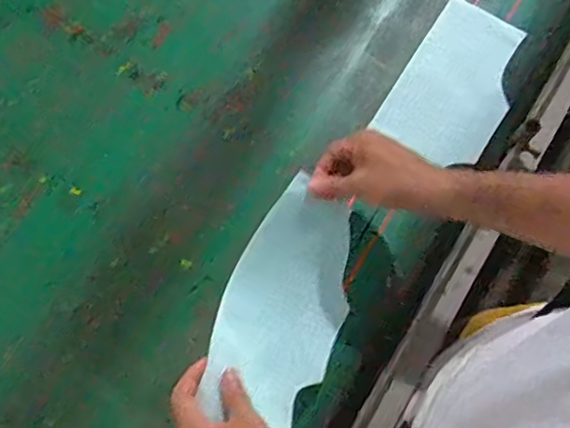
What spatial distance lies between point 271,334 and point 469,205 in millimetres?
233

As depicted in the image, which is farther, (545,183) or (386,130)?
(386,130)

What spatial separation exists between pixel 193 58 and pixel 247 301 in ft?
1.176

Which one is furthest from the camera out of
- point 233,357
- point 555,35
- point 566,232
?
point 555,35

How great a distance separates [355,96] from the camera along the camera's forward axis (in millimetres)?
799

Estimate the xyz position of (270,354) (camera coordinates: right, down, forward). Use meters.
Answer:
(-0.014, 0.141, 0.607)

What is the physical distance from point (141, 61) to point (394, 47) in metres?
0.328

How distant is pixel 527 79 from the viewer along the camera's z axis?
113.6cm

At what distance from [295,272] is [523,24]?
2.255ft

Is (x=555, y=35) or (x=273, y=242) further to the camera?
(x=555, y=35)

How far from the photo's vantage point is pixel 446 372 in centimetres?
61.4

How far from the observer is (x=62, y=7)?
2.548 feet

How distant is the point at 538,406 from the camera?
371 millimetres

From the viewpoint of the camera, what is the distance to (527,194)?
52.9cm

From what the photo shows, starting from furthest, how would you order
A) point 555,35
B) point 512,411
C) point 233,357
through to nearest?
point 555,35 > point 233,357 > point 512,411

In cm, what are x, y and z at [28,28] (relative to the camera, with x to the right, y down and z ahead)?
(-32.2, -23.3, 77.4)

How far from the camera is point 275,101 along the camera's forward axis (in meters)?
0.804

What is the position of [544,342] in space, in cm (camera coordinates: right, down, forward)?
(18.2, 9.0, 41.9)

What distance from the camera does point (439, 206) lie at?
576mm

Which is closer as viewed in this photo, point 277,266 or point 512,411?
point 512,411

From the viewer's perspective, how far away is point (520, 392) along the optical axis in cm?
40.3

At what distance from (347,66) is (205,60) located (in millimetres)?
186

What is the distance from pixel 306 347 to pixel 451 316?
183mm
